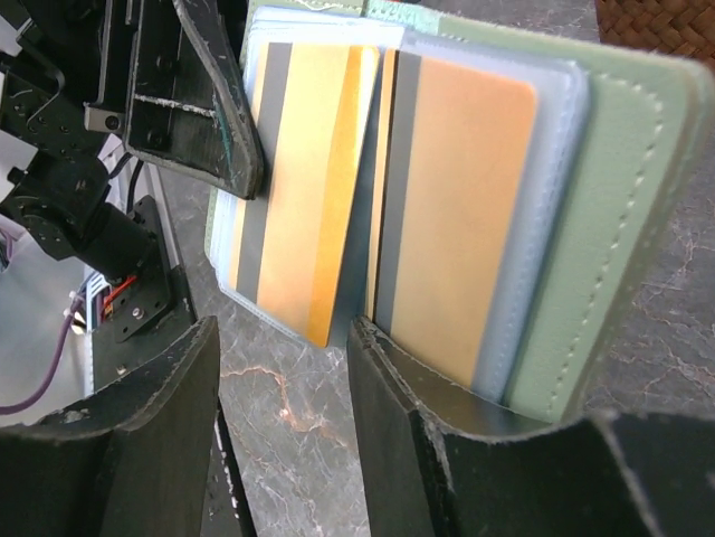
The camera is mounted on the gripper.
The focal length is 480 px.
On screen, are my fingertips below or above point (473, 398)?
above
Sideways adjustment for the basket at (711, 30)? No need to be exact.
20 cm right
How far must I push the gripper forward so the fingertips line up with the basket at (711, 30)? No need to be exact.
approx. 15 cm
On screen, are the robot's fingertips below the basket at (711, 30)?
yes
